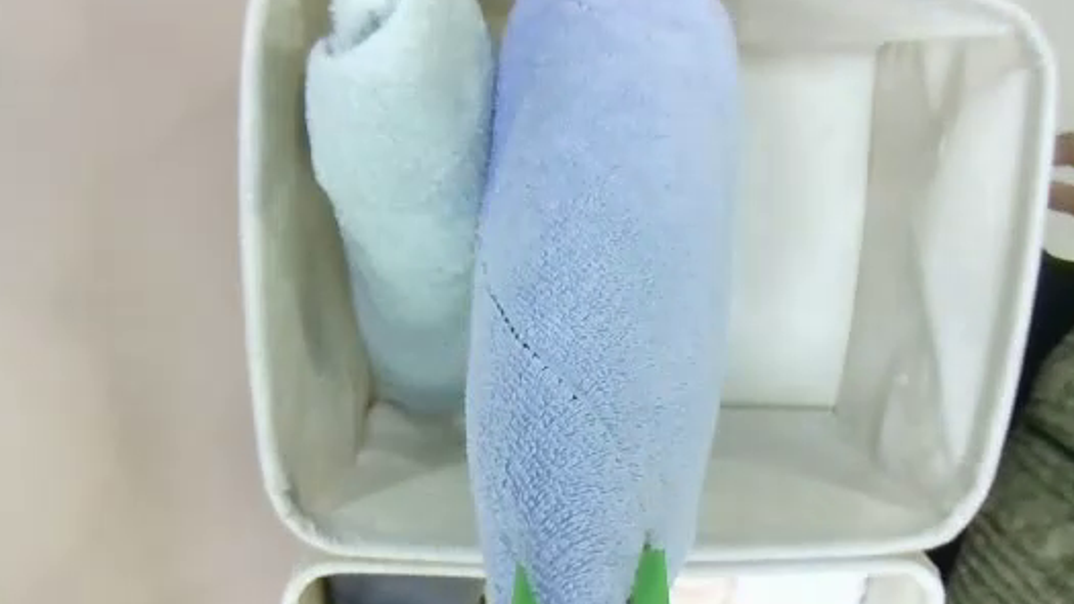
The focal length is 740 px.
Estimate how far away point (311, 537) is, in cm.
25.7
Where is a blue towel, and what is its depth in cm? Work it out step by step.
Location: (606, 211)
Opposite edges: (469, 387), (716, 403)
Span in pixels = √((716 - 469)² + (403 - 387)²) = 248 px
Real span ≈ 5.2 cm
Distance from the camera = focal length × real span / span in pixels = 740 × 5.2 / 248 = 15.5 cm
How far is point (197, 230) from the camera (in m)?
0.35
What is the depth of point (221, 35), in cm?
31.3
